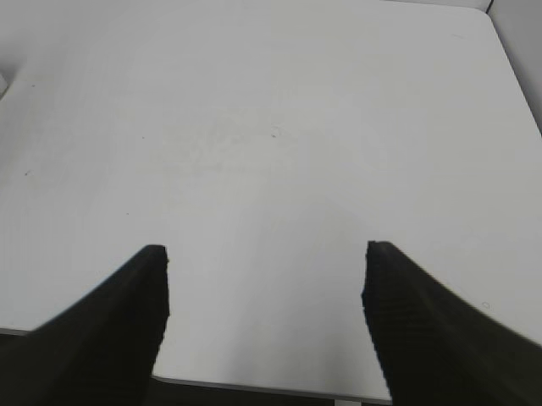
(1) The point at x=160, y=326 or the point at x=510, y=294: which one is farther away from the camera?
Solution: the point at x=510, y=294
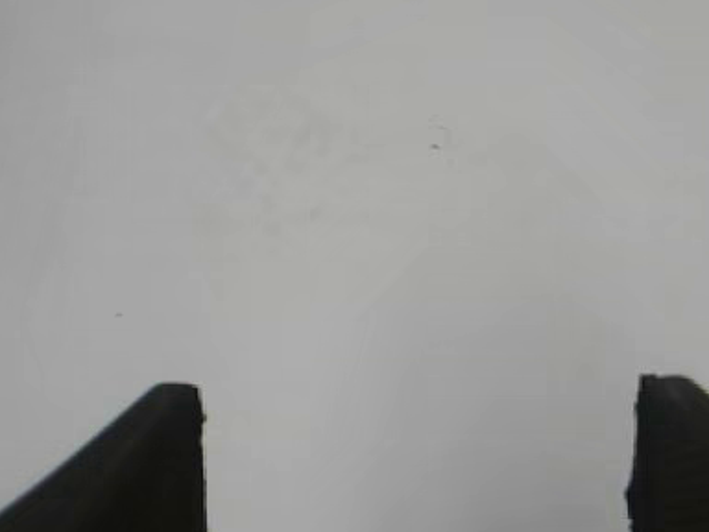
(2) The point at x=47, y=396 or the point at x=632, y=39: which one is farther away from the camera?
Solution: the point at x=632, y=39
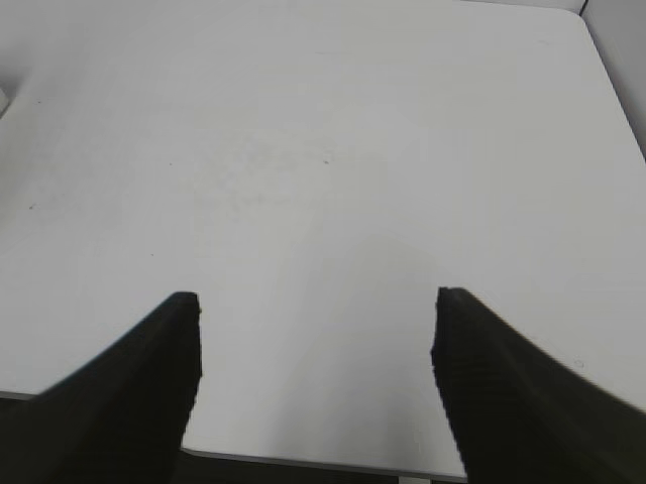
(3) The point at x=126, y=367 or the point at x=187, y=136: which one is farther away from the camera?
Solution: the point at x=187, y=136
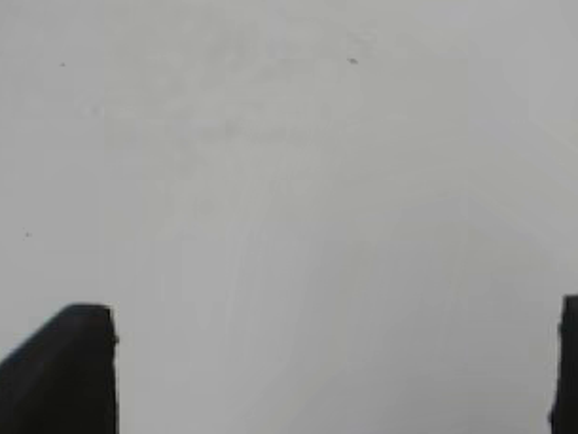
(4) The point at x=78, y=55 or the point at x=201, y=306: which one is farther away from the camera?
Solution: the point at x=78, y=55
